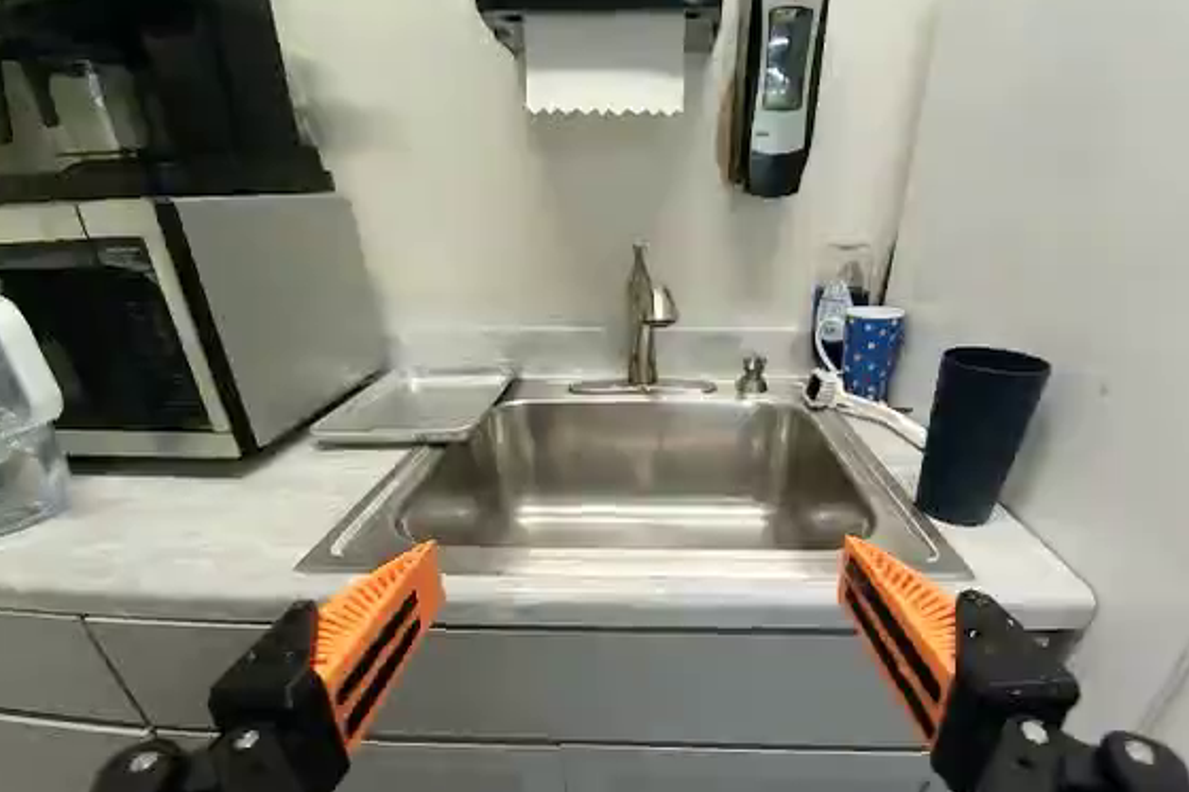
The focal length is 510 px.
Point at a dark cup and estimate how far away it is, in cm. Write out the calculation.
Pixel: (979, 434)
Edges: (943, 522), (1001, 348)
Size in pixels = sqrt((1001 - 943)^2 + (522 - 348)^2) = 183 px
Real size ≈ 18.5 cm
Depth = focal length * real size / size in pixels = 510 * 18.5 / 183 = 51.6 cm
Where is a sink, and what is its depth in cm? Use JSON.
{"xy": [635, 478], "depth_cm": 90.2}
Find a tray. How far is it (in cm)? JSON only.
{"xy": [408, 406], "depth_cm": 82.6}
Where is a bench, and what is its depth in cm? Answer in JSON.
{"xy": [192, 542], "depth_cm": 51.9}
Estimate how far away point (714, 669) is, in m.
0.476
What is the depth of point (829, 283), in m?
0.865
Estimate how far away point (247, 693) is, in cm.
10.6
